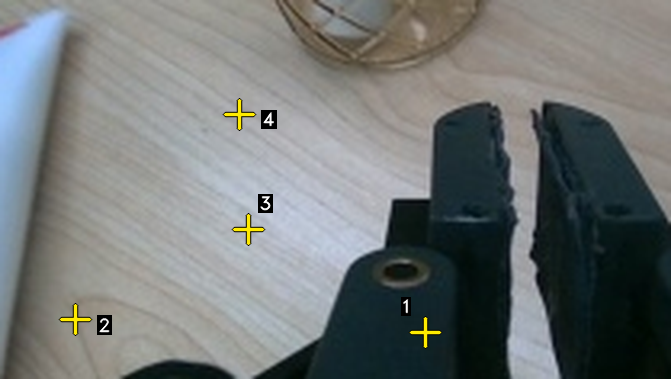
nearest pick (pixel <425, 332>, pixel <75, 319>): pixel <425, 332>
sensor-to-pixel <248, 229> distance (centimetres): 20.5
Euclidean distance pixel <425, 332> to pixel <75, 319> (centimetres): 16.3
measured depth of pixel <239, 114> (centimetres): 22.6
